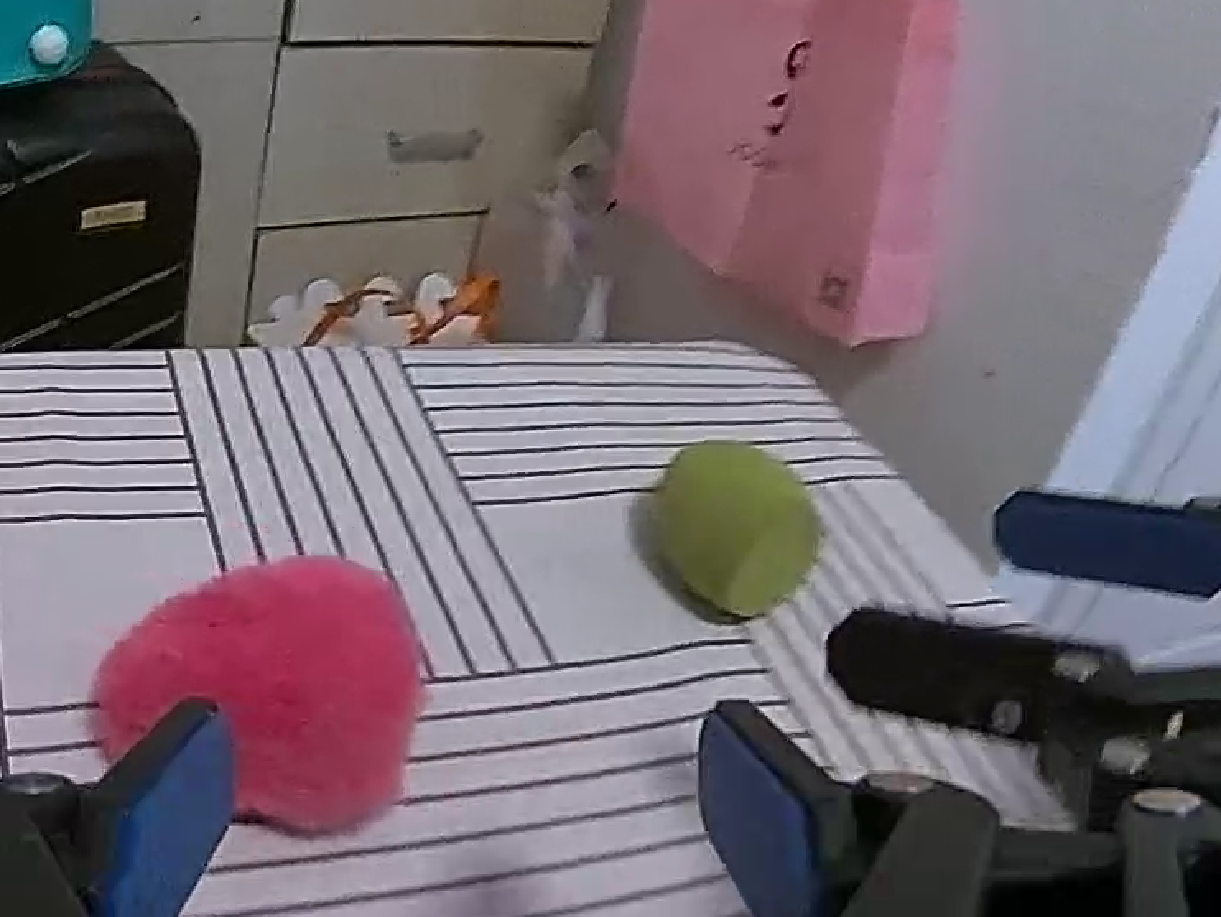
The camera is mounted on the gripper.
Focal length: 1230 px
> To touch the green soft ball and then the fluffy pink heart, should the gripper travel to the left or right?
left
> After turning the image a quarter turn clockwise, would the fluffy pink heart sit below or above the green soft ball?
above
